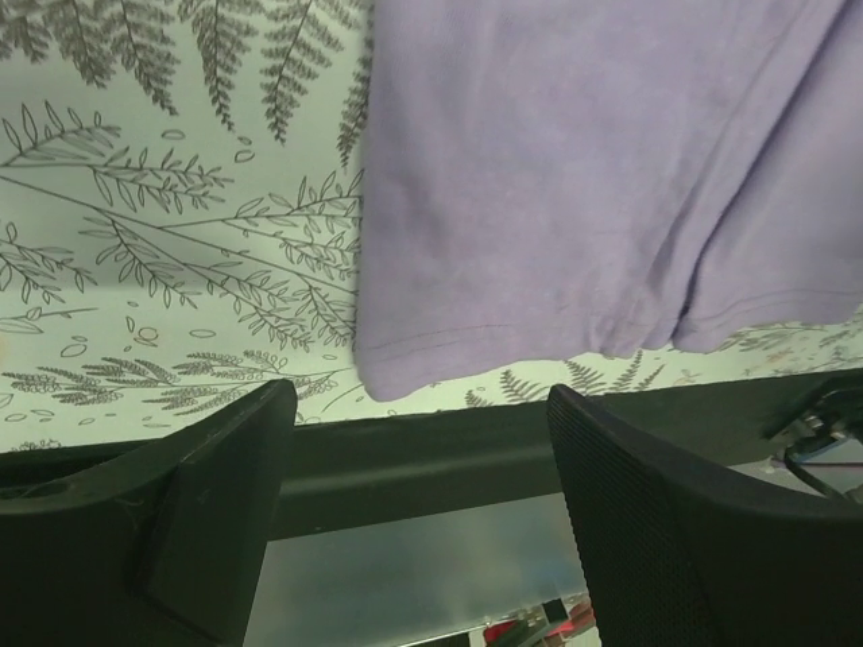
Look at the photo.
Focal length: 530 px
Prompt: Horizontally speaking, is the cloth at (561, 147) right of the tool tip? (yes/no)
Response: yes

